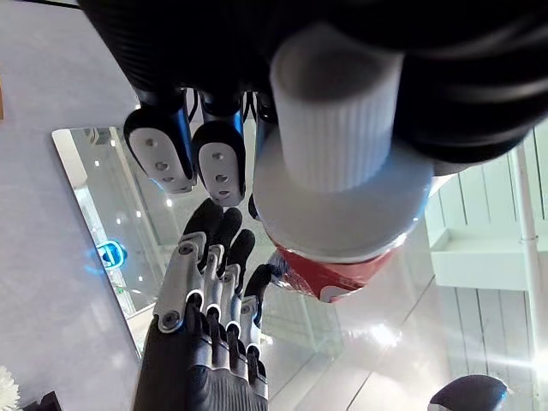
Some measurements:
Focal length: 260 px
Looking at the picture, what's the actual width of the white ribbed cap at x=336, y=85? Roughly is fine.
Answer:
25 mm
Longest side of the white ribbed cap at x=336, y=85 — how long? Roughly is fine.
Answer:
38 mm
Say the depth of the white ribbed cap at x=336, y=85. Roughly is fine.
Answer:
48 mm
